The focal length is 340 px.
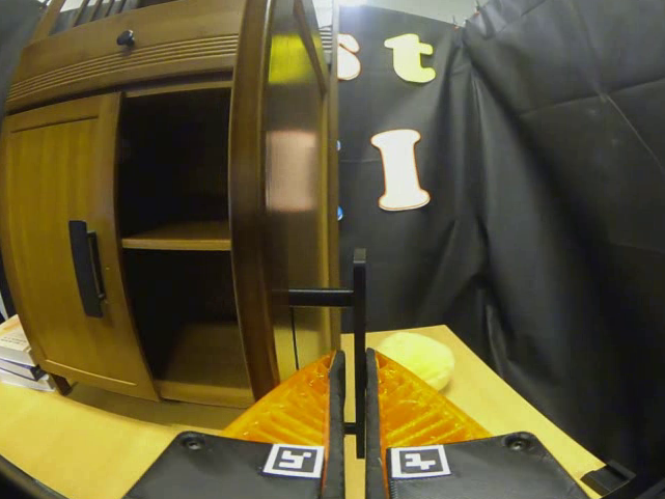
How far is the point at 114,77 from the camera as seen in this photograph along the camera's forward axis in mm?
312

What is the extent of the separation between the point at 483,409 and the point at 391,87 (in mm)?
1092

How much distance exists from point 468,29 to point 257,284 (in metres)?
1.363

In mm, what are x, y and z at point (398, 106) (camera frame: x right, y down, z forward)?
(221, -547, 1010)

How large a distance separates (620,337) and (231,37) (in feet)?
3.123

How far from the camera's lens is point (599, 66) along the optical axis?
0.425 metres

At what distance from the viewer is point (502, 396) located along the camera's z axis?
518 millimetres

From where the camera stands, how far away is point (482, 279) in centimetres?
100.5

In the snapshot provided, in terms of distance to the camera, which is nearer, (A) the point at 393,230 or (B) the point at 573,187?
(B) the point at 573,187

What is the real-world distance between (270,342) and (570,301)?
0.831 metres

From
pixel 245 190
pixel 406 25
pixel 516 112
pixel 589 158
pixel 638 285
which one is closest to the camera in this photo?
pixel 245 190

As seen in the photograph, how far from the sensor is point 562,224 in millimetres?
692

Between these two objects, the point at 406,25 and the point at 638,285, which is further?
the point at 406,25

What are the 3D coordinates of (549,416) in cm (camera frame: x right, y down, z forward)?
(59.5, 57.1, 69.0)

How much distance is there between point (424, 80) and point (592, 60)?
0.665 meters

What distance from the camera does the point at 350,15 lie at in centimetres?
97.9

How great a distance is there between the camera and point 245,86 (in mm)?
126

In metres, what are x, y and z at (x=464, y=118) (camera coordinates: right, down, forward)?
(0.465, -0.518, 1.023)

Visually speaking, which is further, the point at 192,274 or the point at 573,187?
the point at 192,274

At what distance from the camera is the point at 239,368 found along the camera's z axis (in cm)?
57.2

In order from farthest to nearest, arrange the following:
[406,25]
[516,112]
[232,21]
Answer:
[406,25]
[516,112]
[232,21]

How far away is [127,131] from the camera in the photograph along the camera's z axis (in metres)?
0.377

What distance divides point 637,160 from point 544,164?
31.2cm
